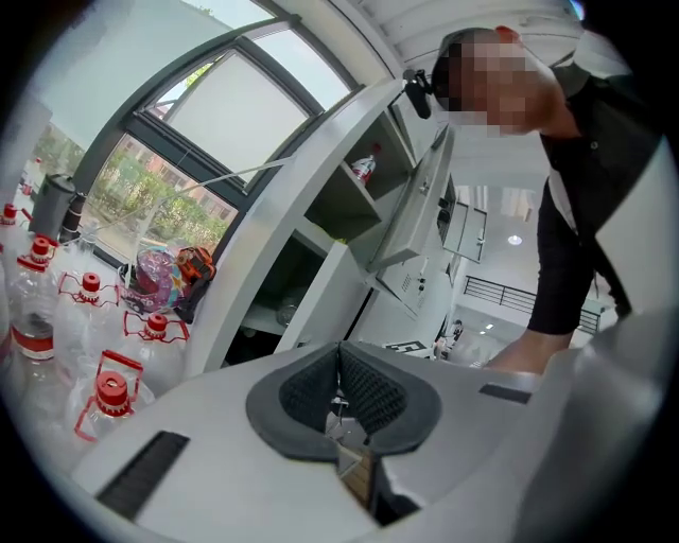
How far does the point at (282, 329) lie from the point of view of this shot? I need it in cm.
38.5 centimeters
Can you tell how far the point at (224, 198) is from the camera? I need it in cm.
72.7 centimeters
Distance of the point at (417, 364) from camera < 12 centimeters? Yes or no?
yes
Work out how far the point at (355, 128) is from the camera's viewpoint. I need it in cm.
31.2 centimeters
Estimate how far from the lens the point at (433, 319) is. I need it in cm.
102.6 centimeters
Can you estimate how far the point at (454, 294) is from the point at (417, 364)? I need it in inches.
245.3 inches
